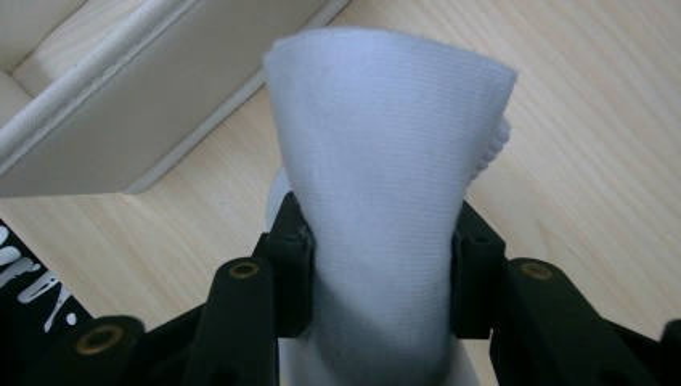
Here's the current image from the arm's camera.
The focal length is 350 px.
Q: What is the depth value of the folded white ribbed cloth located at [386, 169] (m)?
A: 0.073 metres
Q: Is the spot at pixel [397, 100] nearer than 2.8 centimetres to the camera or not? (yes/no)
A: No
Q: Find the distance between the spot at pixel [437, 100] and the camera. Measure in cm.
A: 7.1 centimetres
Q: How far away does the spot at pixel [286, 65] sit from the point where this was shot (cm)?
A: 7.5 centimetres
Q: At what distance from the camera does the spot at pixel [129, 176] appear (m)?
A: 0.201 metres
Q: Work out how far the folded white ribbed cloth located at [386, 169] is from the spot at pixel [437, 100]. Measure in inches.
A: 0.7 inches
